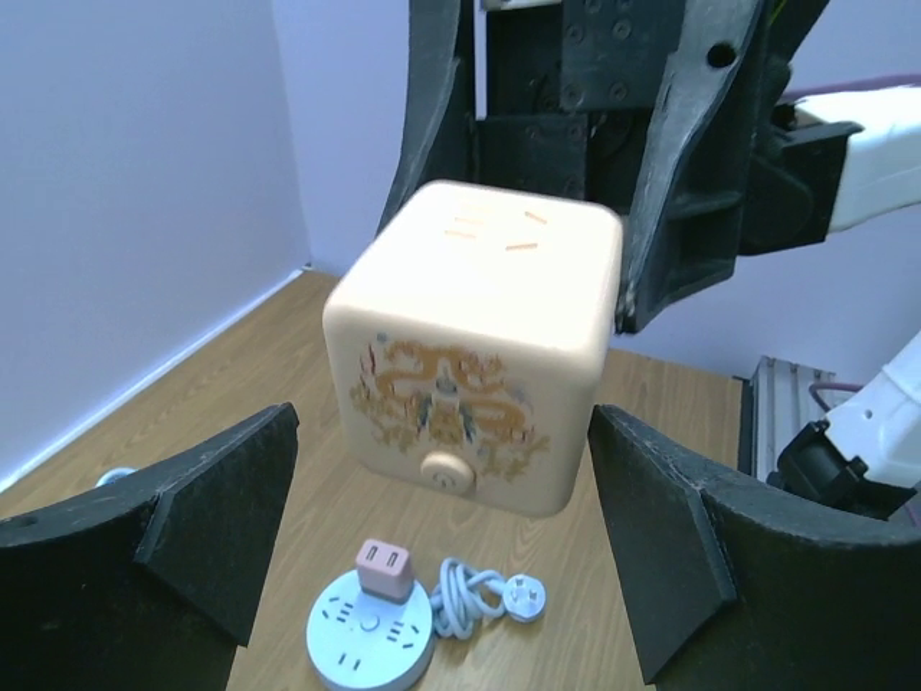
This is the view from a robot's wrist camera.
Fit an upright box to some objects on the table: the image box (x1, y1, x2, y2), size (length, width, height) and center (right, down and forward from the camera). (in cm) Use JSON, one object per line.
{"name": "coiled white cable", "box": [430, 557, 545, 639], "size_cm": [9.5, 5.0, 5.2], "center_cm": [2.2, 21.3, 47.0]}
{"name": "small white object", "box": [502, 574, 547, 623], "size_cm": [3.3, 3.0, 3.0], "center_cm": [5.5, 22.2, 47.8]}

